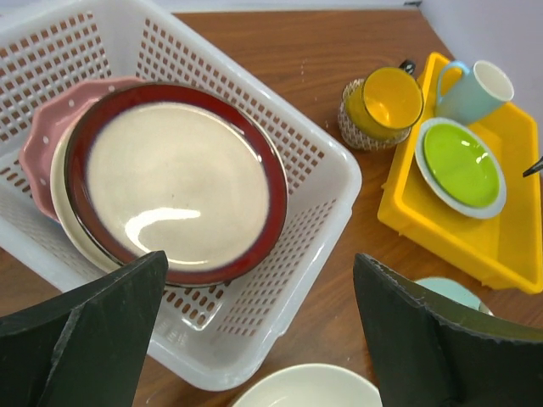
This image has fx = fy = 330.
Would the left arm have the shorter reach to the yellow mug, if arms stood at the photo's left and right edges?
No
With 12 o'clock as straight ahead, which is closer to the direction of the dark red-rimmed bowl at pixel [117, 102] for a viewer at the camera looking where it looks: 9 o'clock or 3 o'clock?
9 o'clock
